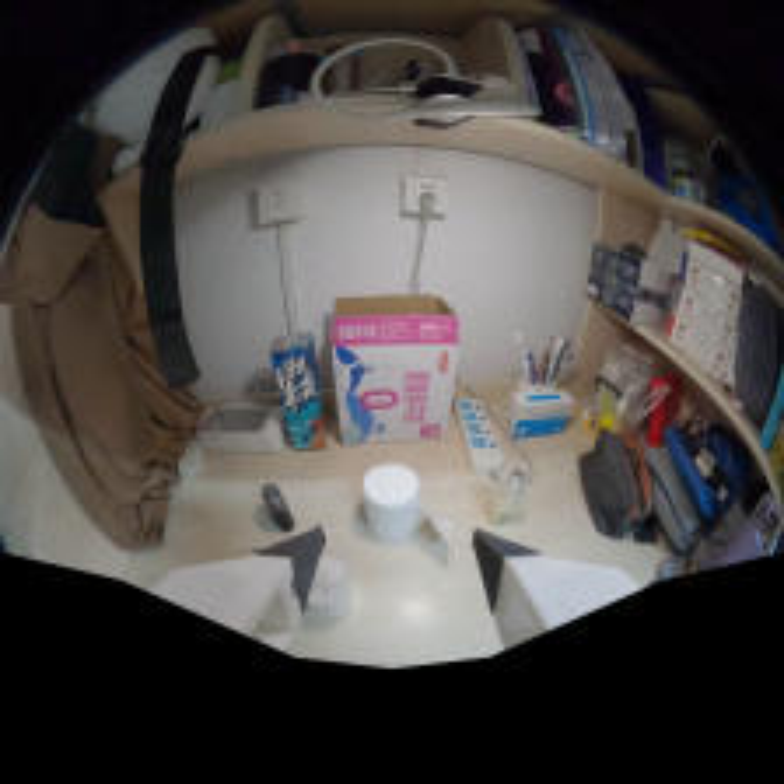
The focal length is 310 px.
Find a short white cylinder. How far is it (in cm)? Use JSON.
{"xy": [390, 495], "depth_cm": 40.5}
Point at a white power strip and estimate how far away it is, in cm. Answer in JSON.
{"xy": [484, 456], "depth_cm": 56.4}
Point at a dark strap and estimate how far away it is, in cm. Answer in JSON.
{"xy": [173, 334], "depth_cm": 29.7}
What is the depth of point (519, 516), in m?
0.46
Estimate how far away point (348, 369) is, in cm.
53.1
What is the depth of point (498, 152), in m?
0.45
